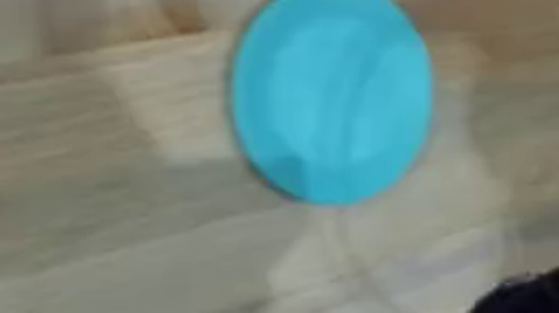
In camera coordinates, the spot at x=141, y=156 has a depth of 38.6 centimeters.
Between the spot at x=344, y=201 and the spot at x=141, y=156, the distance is 10.7 centimeters.
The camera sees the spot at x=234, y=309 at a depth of 40.7 centimeters.
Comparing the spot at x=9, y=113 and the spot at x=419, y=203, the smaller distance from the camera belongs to the spot at x=9, y=113.
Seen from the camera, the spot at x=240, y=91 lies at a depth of 39.6 centimeters.
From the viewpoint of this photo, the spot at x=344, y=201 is 42.0 centimeters away.
